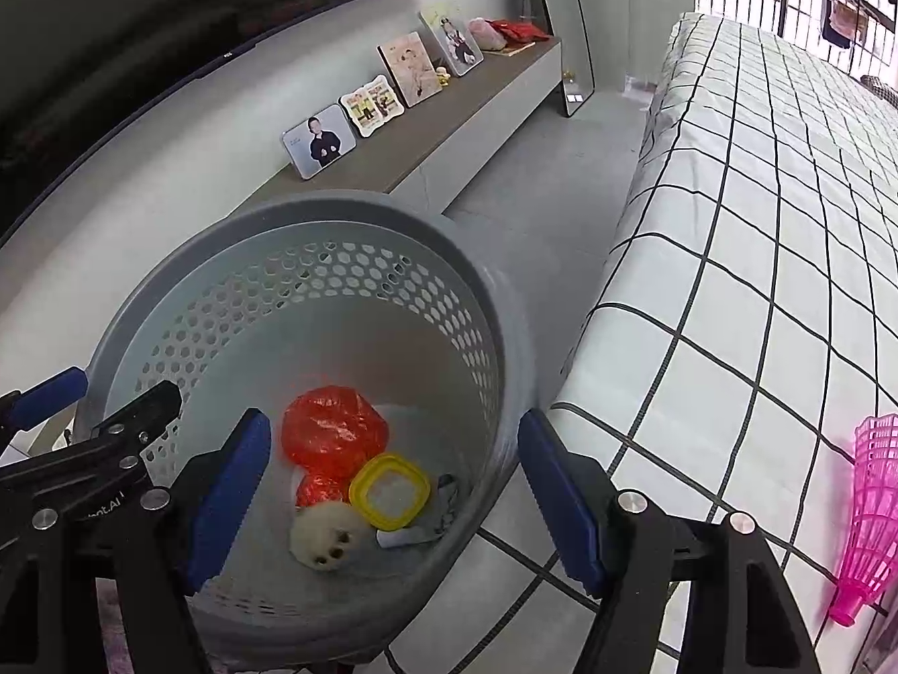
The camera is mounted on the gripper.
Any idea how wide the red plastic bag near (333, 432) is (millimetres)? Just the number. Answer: 91
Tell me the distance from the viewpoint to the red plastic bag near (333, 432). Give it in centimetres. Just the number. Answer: 36.6
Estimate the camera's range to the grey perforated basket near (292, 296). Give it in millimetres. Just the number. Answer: 317
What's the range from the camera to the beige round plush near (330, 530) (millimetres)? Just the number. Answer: 332
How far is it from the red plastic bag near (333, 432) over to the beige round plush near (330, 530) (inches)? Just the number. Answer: 3.6
